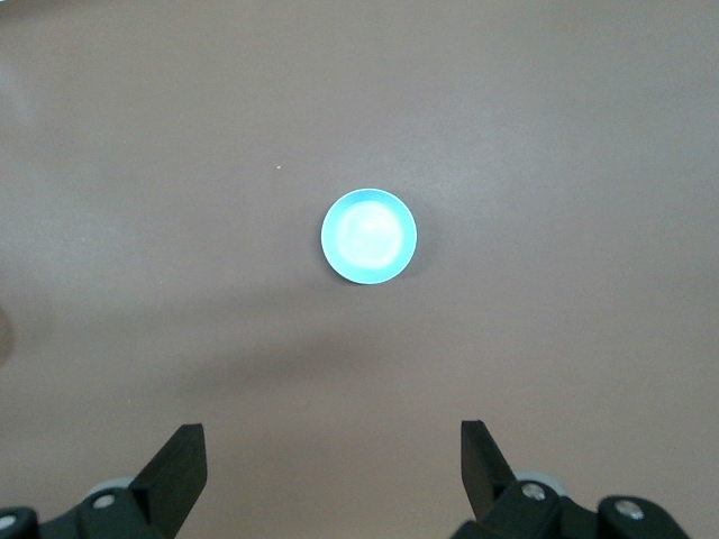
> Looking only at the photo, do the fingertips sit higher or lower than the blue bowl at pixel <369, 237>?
Lower.
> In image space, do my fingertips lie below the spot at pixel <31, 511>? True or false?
False.
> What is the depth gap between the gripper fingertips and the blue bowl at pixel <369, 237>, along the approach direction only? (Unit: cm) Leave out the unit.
43.1
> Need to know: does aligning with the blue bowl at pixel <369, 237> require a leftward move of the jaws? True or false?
False.
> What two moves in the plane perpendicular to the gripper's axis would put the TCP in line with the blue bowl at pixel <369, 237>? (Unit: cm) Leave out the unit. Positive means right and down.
(2.4, -5.6)
